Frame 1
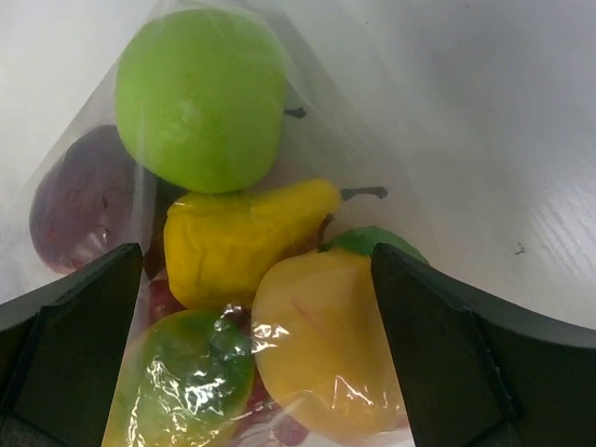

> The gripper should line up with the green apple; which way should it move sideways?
left
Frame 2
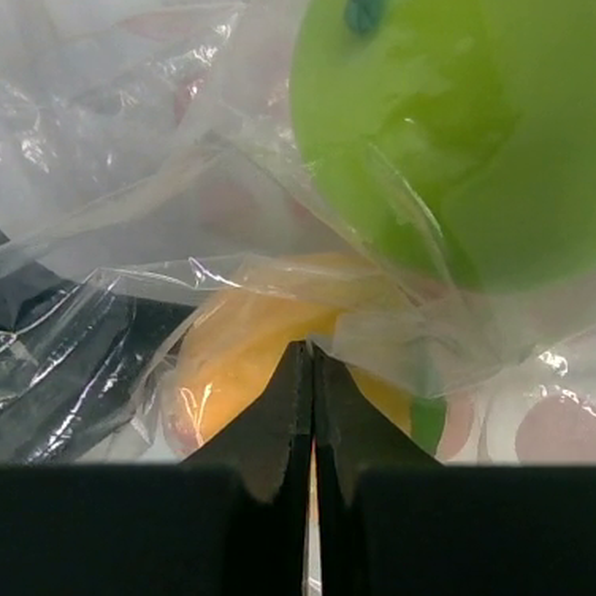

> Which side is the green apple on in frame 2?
right
